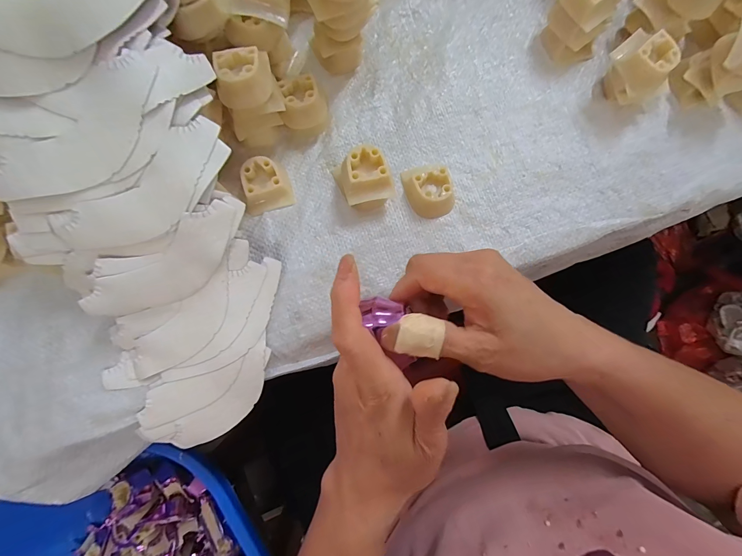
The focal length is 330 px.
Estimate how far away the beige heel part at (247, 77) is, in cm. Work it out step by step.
Edges: (243, 47), (243, 109)
Physical size: about 4.4 cm
Apparent size = 109 - 47 = 62 px
Distance = focal length * physical size / apparent size = 330 * 4.4 / 62 = 23.4 cm
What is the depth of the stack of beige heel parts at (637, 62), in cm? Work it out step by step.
Edges: (610, 58), (681, 58)
Physical size: about 5.9 cm
Apparent size = 681 - 610 = 71 px
Distance = focal length * physical size / apparent size = 330 * 5.9 / 71 = 27.4 cm
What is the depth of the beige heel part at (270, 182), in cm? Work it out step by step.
Edges: (257, 155), (272, 210)
Physical size: about 4.6 cm
Apparent size = sqrt((272 - 257)^2 + (210 - 155)^2) = 57 px
Distance = focal length * physical size / apparent size = 330 * 4.6 / 57 = 26.6 cm
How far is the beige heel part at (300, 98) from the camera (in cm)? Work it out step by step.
Edges: (303, 74), (303, 130)
Physical size: about 4.6 cm
Apparent size = 130 - 74 = 56 px
Distance = focal length * physical size / apparent size = 330 * 4.6 / 56 = 27.1 cm
